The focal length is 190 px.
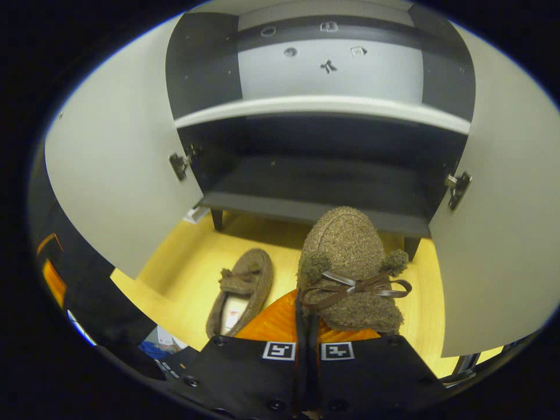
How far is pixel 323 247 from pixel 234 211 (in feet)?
0.849

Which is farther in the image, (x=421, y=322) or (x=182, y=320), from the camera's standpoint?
(x=182, y=320)

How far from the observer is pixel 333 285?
107 millimetres

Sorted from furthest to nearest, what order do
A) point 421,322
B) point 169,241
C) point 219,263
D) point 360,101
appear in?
point 169,241, point 219,263, point 421,322, point 360,101

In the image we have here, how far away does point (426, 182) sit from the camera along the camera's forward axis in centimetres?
28.6

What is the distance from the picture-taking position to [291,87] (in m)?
0.402

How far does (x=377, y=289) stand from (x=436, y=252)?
7.50 inches

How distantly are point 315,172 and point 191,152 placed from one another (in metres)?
0.285

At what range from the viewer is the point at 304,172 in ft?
1.427

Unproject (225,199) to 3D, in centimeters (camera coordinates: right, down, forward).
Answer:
(-11.6, -2.6, 38.3)

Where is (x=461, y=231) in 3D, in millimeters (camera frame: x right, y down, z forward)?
(215, 29, 142)

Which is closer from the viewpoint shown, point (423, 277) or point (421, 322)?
point (421, 322)

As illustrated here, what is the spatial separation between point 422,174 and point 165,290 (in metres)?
0.654

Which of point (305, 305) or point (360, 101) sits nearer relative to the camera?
point (305, 305)

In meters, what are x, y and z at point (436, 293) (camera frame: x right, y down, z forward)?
(0.305, 0.192, 0.238)

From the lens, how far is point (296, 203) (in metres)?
0.347

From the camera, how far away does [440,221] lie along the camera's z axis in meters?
0.199

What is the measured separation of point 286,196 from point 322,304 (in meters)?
0.286

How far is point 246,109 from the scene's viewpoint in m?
0.217

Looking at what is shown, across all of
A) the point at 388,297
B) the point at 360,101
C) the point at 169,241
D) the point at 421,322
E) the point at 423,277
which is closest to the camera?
the point at 388,297

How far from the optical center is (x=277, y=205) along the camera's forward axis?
35.0cm

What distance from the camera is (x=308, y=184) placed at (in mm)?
391

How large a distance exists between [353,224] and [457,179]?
169 millimetres
